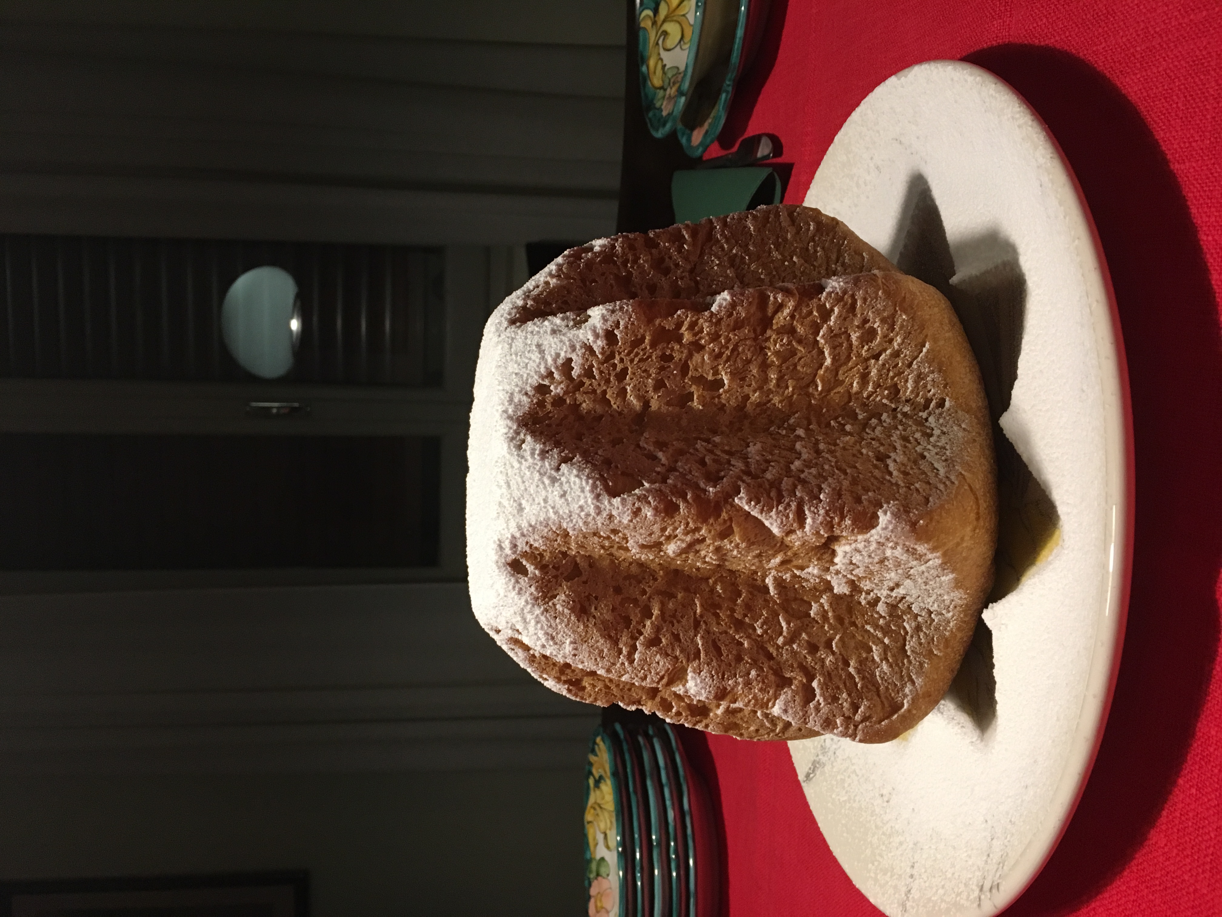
Input: I want to know how far the green object on table is from the camera. Use centimeters. Use a full sentence.
Output: Judging by eye, the green object on table is 81.1 cm from the camera.
Input: I want to know how far pixel column 738, row 410 is from the camera. Use centimeters. Use a full sentence.
Output: Judging by eye, pixel column 738, row 410 is 50.3 cm from the camera.
Input: I want to know how far the pandoro cake is from the camera. Use centimeters. Use a full sentence.
Output: Judging by eye, the pandoro cake is 47.2 cm from the camera.
Input: I want to know how far pixel column 1193, row 315 is from the camera. Use centimeters. Use a full sentence.
Output: Judging by eye, pixel column 1193, row 315 is 43.1 cm from the camera.
Input: I want to know how far pixel column 853, row 681 is from the camera. Use centimeters. Use a full sentence.
Output: Judging by eye, pixel column 853, row 681 is 49.3 cm from the camera.
